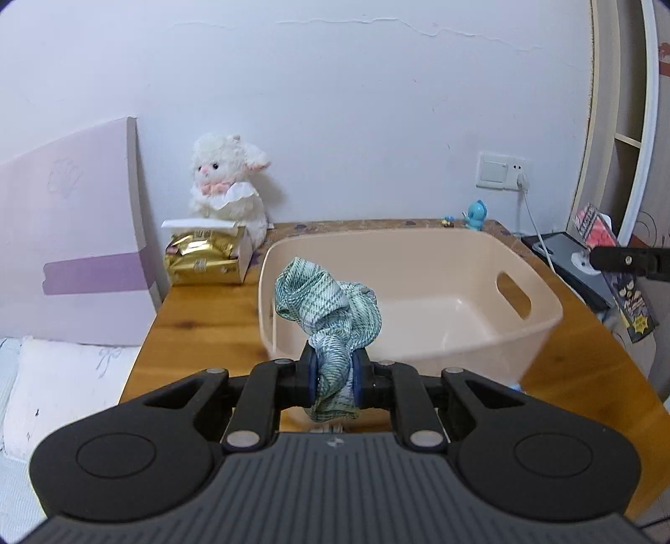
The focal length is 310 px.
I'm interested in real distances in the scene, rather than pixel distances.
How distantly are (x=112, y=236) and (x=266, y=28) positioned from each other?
0.54 m

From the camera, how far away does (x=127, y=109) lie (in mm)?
499

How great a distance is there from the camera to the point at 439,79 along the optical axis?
0.56 metres

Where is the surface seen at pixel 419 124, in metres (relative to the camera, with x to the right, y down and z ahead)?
(0.182, -0.323, 0.612)

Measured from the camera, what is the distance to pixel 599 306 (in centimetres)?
51.5

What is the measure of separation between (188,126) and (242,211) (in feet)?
0.79

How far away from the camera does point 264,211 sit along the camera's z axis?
623 mm

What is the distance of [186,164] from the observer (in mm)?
595

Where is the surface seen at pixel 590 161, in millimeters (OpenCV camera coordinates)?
(763, -333, 663)

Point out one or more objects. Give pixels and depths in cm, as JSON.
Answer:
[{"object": "little blue figurine", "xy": [475, 215], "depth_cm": 66.4}, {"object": "wall socket", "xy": [502, 169], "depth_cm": 68.0}, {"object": "bunched green-and-white cloth", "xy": [330, 301], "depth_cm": 13.9}, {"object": "lilac headboard", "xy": [75, 234], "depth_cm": 53.3}, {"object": "gold snack bag", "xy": [201, 255], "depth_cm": 47.4}, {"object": "white plush lamb", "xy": [228, 179], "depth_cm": 52.6}]

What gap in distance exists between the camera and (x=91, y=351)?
2.079 feet

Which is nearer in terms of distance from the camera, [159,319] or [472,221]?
[159,319]

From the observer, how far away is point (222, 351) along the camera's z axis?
0.37 meters

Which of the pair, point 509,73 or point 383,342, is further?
point 509,73

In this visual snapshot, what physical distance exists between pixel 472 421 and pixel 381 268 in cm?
34.9

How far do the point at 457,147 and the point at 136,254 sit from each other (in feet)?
2.49

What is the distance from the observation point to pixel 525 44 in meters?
0.50

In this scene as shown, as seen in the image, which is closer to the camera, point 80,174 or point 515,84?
point 80,174
